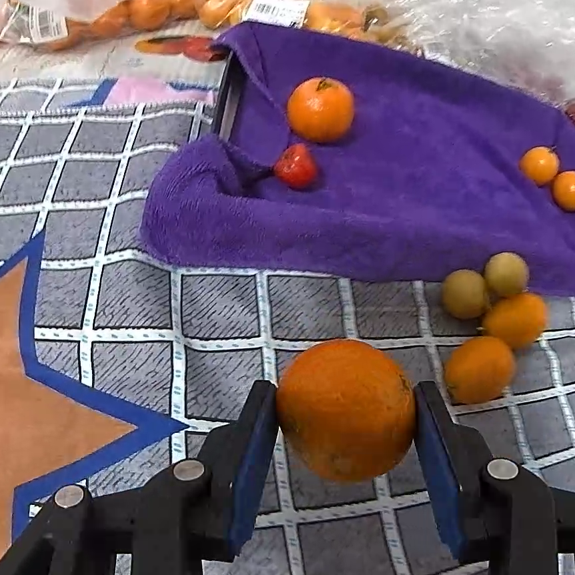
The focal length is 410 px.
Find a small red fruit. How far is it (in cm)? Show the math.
Position in the image: (295, 165)
Edges: (282, 152), (313, 183)
Apparent size = √((313 − 282)² + (183 − 152)²) = 44 px
Actual size ≈ 2.4 cm
Depth = focal length × actual size / apparent size = 410 × 2.4 / 44 = 22.4 cm
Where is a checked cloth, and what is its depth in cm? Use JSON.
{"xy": [97, 291], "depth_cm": 16.0}
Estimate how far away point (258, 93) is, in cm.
24.8
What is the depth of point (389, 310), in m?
0.21
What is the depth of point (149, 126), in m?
0.22
